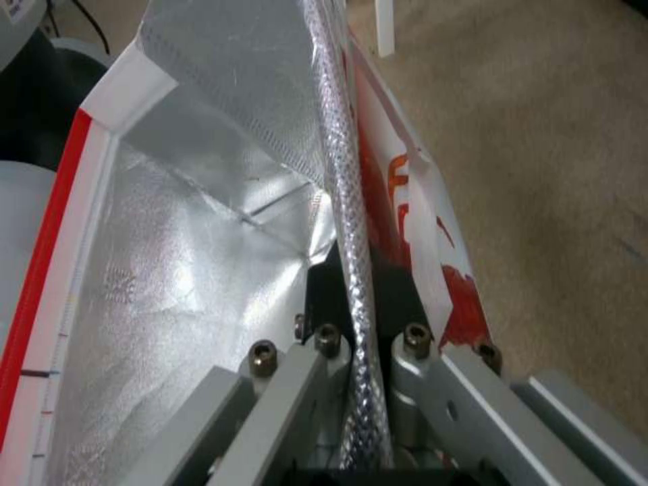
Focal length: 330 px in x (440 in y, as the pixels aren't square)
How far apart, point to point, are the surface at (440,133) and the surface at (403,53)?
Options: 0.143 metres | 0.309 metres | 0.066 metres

0.309 metres

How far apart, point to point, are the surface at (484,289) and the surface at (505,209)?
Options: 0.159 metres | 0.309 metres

0.159 metres

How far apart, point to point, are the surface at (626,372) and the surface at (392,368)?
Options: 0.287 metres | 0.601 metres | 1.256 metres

0.601 metres

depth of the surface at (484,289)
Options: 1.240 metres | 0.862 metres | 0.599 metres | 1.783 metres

0.599 metres

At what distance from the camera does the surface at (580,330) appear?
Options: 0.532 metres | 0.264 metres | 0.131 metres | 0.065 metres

0.532 metres

